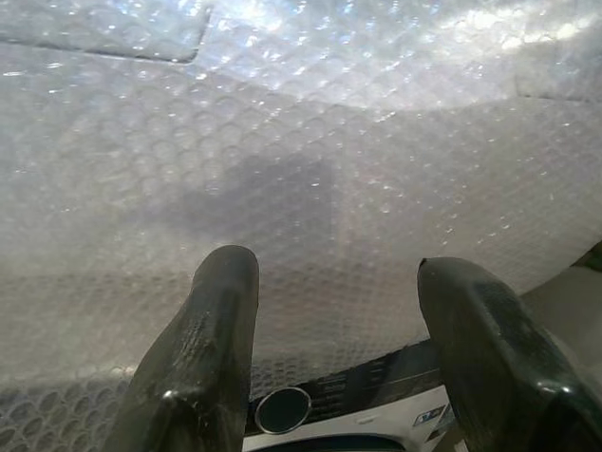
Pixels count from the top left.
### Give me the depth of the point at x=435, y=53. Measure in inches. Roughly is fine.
About 6 inches.

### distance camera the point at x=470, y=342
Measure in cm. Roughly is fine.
About 7 centimetres.

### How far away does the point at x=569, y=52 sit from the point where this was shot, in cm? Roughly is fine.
About 18 centimetres.

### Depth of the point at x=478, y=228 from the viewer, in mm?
About 225 millimetres.

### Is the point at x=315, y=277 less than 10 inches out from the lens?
Yes.

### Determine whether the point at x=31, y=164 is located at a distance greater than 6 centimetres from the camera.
Yes.

